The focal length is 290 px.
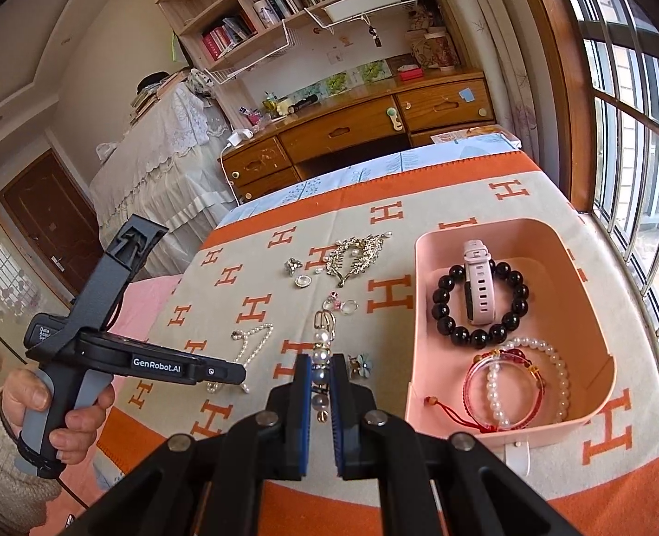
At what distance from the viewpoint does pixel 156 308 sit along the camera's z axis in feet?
2.620

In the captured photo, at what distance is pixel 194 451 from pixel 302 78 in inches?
65.72

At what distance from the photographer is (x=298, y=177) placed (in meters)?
1.191

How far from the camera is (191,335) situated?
36.3cm

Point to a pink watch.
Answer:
[478, 288]

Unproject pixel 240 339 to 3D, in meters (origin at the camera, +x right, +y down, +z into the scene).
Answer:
(-0.105, 0.083, 0.315)

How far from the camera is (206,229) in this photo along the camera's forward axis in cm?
140.0

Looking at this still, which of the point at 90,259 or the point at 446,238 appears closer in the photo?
the point at 446,238

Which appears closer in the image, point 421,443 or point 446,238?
point 421,443

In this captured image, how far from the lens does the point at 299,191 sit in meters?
0.583

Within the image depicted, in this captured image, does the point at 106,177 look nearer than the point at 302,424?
No

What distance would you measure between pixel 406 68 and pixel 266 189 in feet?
2.992

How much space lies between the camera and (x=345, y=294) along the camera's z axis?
11.73 inches

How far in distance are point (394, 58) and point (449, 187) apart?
1230 mm

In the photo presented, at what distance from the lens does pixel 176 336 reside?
38.0 centimetres

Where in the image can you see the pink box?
(420, 339)

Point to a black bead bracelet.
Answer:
[481, 334]

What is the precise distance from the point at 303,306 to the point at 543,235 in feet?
0.834

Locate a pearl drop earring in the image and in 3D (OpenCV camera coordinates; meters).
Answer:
(321, 353), at (-0.003, 0.037, 0.121)

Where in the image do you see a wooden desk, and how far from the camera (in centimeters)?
(355,130), 98.3 centimeters

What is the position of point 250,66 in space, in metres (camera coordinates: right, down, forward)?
(-0.365, -0.981, 1.080)

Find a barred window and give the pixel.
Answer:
(634,153)

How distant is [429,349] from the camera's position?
0.671 ft
